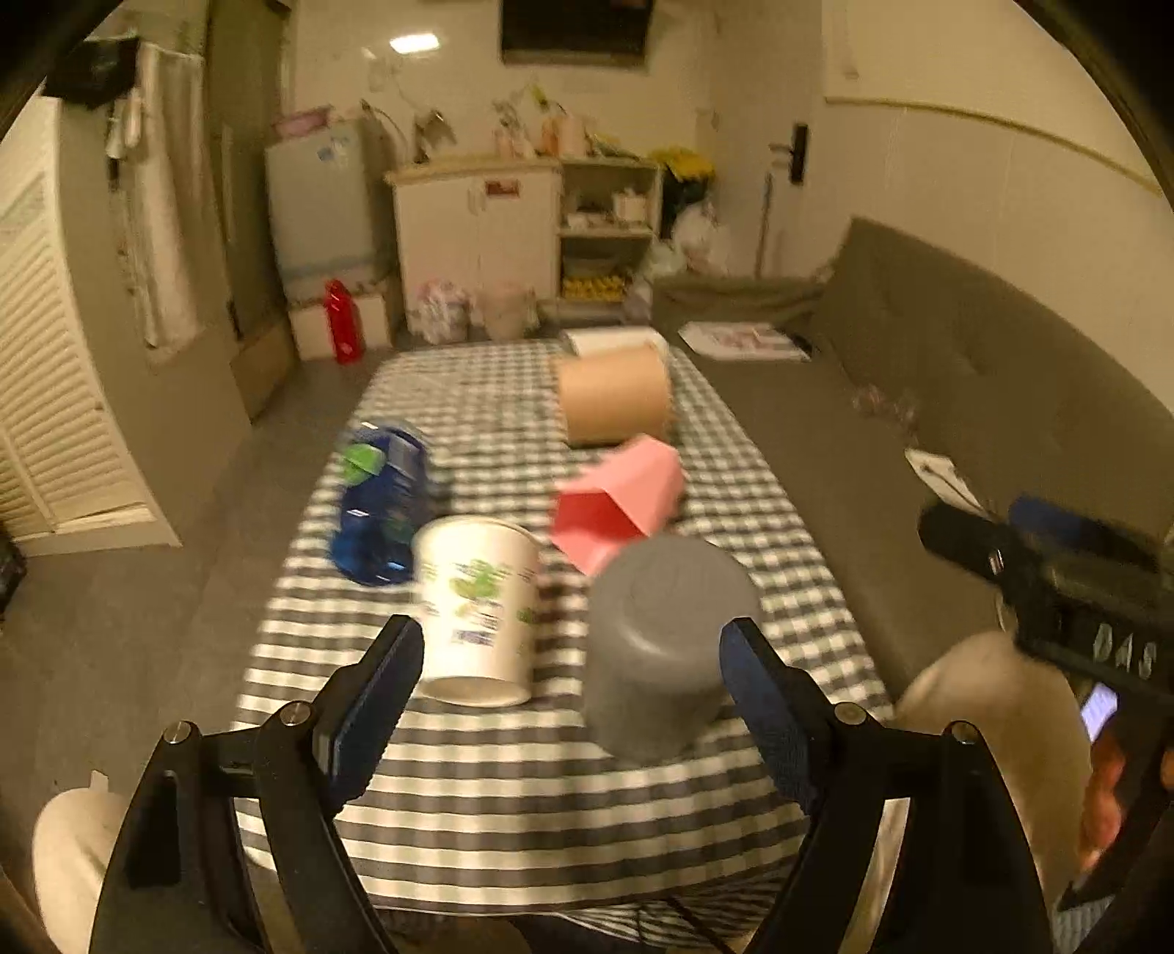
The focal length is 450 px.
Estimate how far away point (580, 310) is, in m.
2.02
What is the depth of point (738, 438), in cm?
41.0
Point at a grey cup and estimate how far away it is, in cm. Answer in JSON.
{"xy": [661, 645], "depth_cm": 14.1}
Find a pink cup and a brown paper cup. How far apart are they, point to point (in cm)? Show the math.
Pink cup: at (624, 499), depth ≈ 25.2 cm
Brown paper cup: at (616, 397), depth ≈ 34.8 cm
Gap in the image plane ≈ 8.1 cm
Depth gap = 34.8 − 25.2 = 9.6 cm
Distance = √(gap in the image plane² + depth gap²) = √(8.1² + 9.6²) = 12.6 cm
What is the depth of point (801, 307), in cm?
115.8
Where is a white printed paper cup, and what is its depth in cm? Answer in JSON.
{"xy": [476, 609], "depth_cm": 19.8}
